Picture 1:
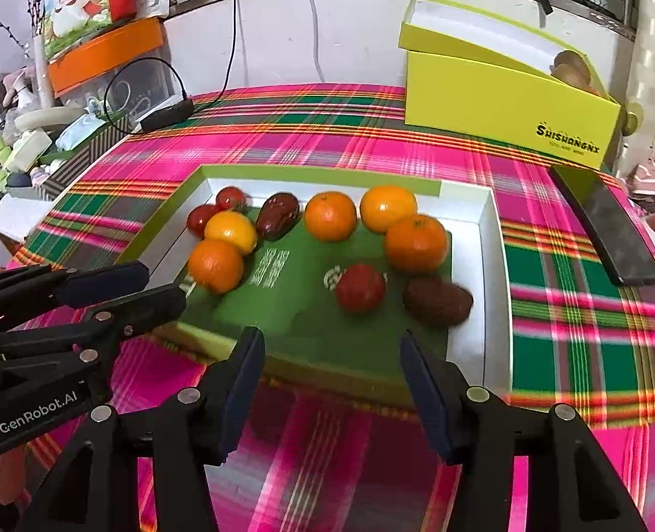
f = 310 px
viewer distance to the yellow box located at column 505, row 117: 11 inches
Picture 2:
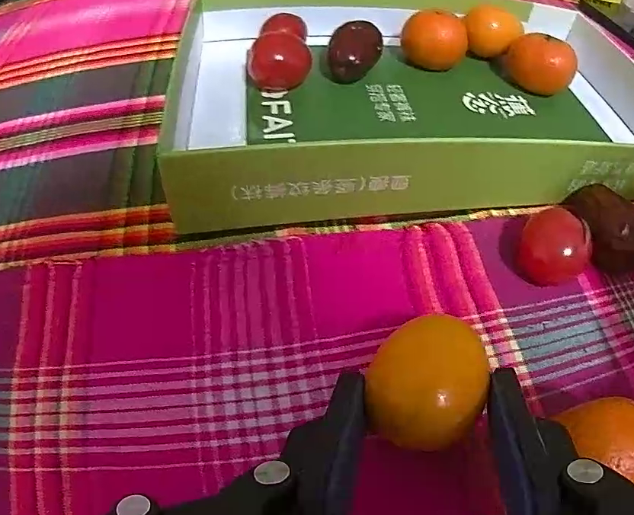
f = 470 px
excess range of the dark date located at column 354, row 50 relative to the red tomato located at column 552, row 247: 3 inches
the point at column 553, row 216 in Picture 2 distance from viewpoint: 6 inches
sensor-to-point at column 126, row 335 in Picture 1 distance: 4 inches
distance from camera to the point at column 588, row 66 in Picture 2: 10 inches
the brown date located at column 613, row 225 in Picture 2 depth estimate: 6 inches
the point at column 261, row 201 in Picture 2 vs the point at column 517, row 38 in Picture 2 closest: the point at column 261, row 201 in Picture 2
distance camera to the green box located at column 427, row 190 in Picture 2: 6 inches
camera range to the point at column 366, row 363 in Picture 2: 5 inches
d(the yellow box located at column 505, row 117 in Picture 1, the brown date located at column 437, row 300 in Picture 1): 11 inches
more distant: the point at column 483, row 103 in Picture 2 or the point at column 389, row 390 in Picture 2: the point at column 483, row 103 in Picture 2
